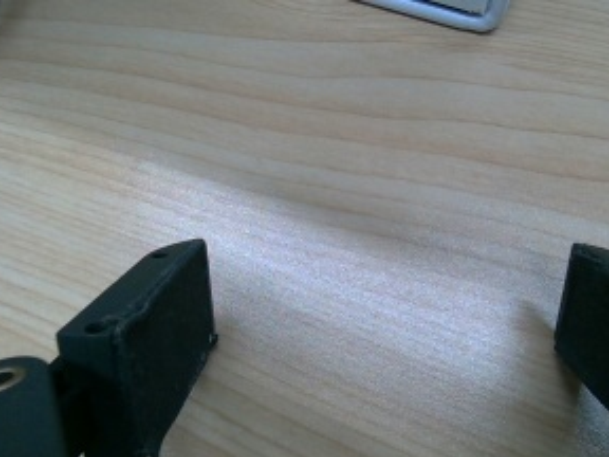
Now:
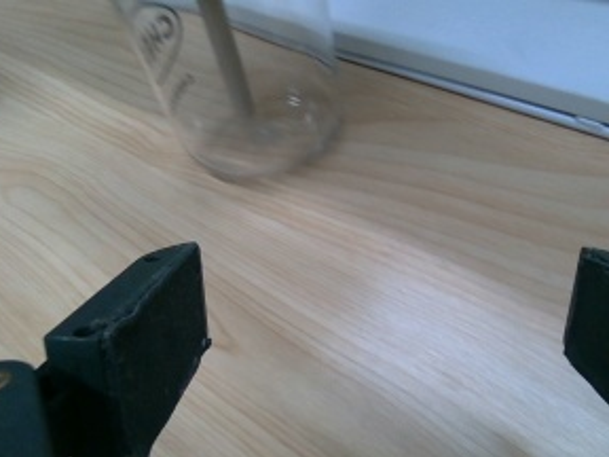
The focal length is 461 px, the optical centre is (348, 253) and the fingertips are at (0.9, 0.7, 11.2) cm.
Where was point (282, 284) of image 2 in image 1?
out of view
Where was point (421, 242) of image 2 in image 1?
[111, 140]
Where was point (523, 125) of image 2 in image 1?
out of view
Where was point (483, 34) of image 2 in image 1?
out of view
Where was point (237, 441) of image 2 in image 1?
out of view
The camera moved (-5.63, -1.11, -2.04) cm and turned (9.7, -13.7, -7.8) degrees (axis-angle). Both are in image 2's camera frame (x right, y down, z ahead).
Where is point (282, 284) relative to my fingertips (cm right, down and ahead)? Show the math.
Match in image 1: out of view, so can't triangulate
Depth ≈ 16.0 cm
Right of the camera = (x - centre x) * depth / focal length = (282 - 348) * 16.0 / 461 = -2.3 cm
Down from the camera = (y - centre y) * depth / focal length = (284 - 253) * 16.0 / 461 = 1.1 cm
Offset = (right, down, depth) - fingertips = (-2.3, 1.1, 16.0) - (0.9, 0.7, 11.2) = (-3.2, 0.4, 4.8) cm
Would closing now pinch that exact spot? no
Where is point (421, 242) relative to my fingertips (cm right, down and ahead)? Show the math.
Match in image 1: (111, 140)
Lens distortion: small
Corrected for the turn = (111, 140) rotated by (-9.7, 13.7, 7.8) degrees = (252, 206)
Disparity in x = 252 - 421 = -169 px
Pixels from centre = 252 - 348 = -96 px
Depth = (focal length * move right - pixels from centre * move ahead) / disparity = (461 * (-5.63) - (-96) * (-2.04)) / (-169) = (-2595.43 - 195.84) / (-169) = -2791.27 / (-169) = 16.5 cm
Right of the camera = (x - centre x) * depth / focal length = (421 - 348) * 16.5 / 461 = 2.6 cm
Down from the camera = (y - centre y) * depth / focal length = (242 - 253) * 16.5 / 461 = -0.4 cm
Offset = (right, down, depth) - fingertips = (2.6, -0.4, 16.5) - (0.9, 0.7, 11.2) = (1.7, -1.1, 5.3) cm
Would closing now pinch that exact spot? no
